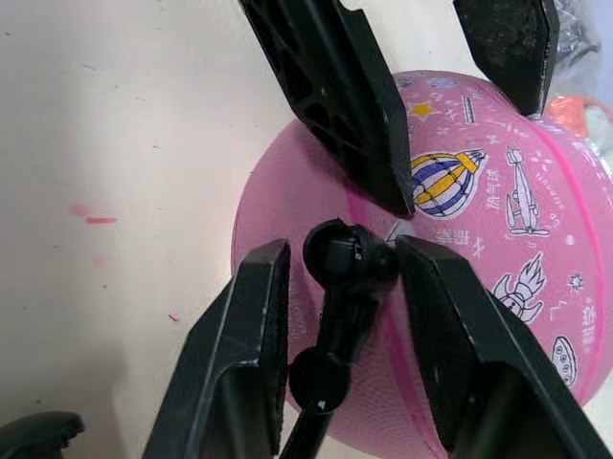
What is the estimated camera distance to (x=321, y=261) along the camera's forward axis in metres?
0.094

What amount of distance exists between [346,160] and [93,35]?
0.755ft

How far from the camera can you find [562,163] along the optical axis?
0.122 meters

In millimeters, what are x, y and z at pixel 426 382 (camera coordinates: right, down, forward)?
(26, 35, 81)

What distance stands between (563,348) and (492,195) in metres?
0.050

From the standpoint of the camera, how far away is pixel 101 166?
0.726 feet

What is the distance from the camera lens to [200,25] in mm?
289

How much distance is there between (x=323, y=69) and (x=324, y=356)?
0.072 m

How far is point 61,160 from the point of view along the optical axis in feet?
0.695

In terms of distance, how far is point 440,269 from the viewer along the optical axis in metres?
0.075

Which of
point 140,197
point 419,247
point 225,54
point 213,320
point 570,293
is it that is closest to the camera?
point 213,320

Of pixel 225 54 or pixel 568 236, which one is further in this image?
pixel 225 54

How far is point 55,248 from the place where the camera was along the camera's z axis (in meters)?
0.197

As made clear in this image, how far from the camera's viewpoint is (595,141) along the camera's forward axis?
0.481 metres

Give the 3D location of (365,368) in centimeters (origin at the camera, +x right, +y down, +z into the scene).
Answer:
(1.6, 4.1, 10.4)

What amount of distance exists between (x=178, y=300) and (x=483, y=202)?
0.577 ft

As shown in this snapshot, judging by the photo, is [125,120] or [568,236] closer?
[568,236]
